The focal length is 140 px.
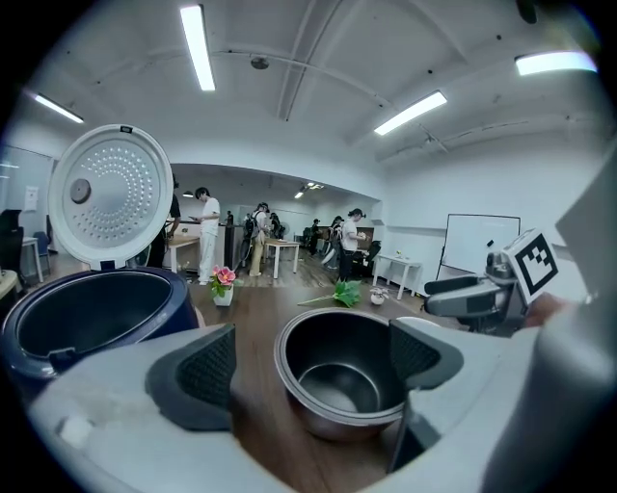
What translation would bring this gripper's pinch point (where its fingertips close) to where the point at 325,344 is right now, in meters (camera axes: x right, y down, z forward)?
(0.017, 0.149, 0.176)

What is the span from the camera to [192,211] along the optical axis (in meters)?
4.434

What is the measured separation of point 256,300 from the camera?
54.8 cm

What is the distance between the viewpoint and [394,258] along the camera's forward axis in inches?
109.98

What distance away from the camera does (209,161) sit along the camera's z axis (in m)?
2.111

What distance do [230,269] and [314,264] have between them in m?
2.575

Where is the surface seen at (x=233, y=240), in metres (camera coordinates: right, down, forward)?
(-1.528, -0.220, 2.574)

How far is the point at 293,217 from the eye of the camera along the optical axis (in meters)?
5.349

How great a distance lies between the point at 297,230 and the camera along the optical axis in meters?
5.471

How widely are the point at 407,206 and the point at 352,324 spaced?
3.485 metres

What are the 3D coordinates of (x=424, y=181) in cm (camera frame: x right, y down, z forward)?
(230.5, -146.9, 243.2)

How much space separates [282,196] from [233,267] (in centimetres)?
337.7

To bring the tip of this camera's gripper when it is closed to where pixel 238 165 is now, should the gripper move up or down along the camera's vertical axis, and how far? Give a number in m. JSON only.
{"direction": "up", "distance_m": 1.675}

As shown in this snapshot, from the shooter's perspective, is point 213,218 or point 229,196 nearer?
point 213,218

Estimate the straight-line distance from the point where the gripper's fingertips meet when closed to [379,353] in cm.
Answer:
24.5

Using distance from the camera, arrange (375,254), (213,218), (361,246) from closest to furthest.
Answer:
1. (213,218)
2. (375,254)
3. (361,246)

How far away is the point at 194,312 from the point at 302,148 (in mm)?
3316

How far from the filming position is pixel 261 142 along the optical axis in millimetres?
2355

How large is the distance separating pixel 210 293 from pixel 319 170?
9.888ft

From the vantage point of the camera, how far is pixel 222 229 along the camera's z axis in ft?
7.855

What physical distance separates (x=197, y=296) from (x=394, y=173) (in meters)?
4.237

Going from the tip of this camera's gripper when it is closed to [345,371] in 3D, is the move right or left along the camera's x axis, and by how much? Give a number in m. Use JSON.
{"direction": "right", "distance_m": 0.064}

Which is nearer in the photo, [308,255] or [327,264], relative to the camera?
[327,264]

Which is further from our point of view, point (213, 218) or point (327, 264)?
point (327, 264)

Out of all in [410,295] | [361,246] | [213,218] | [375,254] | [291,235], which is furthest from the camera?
[291,235]

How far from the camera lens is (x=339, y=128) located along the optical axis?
100.87 inches

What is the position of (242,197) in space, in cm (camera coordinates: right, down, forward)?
(-255.9, -193.8, 474.4)
